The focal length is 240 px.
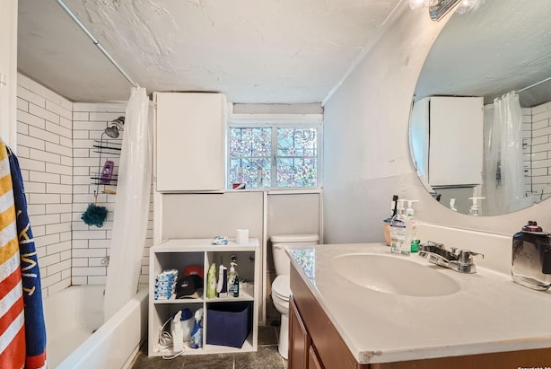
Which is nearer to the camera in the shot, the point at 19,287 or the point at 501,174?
the point at 19,287

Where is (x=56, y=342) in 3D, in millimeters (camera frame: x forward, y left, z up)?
(1792, 1699, -1227)

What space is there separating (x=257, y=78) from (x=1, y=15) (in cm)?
132

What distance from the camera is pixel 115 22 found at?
1.21 metres

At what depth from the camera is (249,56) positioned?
1.50 metres

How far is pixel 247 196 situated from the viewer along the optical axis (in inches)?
85.4

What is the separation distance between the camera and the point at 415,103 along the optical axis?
3.41 feet

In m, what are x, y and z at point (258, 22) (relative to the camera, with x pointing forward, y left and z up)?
(1.21, 0.09, 0.82)

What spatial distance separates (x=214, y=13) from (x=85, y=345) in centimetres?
183

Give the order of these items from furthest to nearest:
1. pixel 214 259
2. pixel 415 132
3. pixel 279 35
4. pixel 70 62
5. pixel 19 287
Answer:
1. pixel 214 259
2. pixel 70 62
3. pixel 279 35
4. pixel 415 132
5. pixel 19 287

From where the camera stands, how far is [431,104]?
0.97 m

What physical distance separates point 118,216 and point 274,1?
1.66 m

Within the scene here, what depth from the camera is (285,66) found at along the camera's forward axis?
1.62 meters

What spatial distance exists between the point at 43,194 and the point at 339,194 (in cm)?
235

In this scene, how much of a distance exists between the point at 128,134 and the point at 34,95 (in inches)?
32.3

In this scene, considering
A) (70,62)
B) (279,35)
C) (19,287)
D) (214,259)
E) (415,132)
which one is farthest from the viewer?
(214,259)

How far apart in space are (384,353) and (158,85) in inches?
84.9

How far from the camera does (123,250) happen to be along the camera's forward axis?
1.69 metres

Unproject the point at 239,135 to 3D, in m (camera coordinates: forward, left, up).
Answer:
(2.37, 0.37, 0.49)

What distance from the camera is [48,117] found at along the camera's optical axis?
189 cm

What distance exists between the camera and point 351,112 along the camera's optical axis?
1.65m

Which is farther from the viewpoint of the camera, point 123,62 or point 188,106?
point 188,106
